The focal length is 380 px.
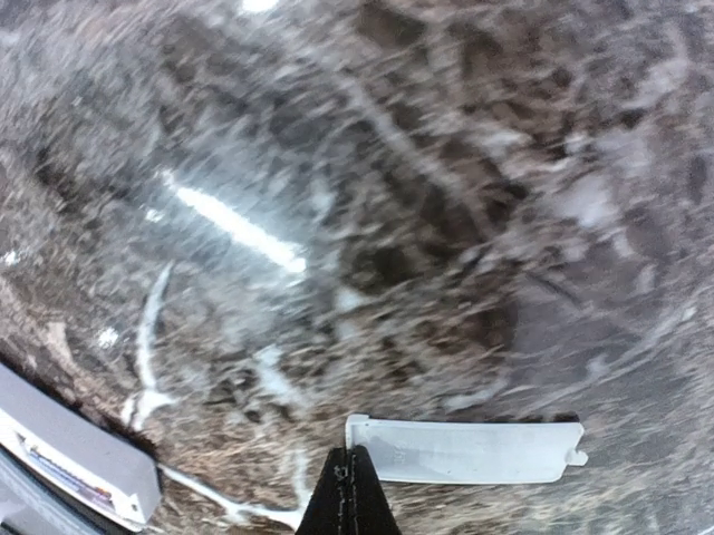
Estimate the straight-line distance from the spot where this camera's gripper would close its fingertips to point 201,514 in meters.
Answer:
0.084

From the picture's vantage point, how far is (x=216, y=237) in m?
0.077

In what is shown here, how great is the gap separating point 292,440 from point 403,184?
74 mm

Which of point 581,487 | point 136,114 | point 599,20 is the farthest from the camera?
point 581,487

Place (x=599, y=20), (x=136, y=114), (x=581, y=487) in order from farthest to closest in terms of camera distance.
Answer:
(x=581, y=487)
(x=136, y=114)
(x=599, y=20)

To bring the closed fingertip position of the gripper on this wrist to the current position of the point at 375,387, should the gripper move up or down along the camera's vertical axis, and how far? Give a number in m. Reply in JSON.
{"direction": "up", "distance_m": 0.025}

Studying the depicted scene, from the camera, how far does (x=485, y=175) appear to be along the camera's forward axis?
0.064 meters

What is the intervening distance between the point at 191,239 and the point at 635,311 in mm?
100

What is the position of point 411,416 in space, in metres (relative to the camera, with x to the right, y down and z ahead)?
(0.016, 0.036, 0.087)

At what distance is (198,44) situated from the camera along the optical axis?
0.202ft

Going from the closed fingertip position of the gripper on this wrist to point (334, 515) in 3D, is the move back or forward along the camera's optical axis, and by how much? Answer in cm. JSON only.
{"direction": "back", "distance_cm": 3.1}

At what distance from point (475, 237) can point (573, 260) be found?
21 millimetres

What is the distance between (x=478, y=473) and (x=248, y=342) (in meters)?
0.072

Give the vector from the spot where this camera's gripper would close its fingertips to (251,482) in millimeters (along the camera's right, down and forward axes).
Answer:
(-32, 18, 16)

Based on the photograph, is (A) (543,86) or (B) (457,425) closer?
(A) (543,86)

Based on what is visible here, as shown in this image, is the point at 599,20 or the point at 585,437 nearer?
the point at 599,20

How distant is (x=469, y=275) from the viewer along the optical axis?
0.072 m

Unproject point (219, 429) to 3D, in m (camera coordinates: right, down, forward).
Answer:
(-0.037, 0.047, 0.101)

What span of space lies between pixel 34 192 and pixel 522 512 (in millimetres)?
178

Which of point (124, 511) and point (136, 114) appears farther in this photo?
point (124, 511)

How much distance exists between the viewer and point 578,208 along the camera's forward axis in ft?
0.206

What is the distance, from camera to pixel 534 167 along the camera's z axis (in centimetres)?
6.2

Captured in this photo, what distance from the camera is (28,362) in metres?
0.111

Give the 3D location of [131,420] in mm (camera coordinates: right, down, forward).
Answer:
(-73, 52, 109)

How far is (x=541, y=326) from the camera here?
7.3cm

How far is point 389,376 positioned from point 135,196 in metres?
0.070

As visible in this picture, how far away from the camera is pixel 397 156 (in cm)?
6.5
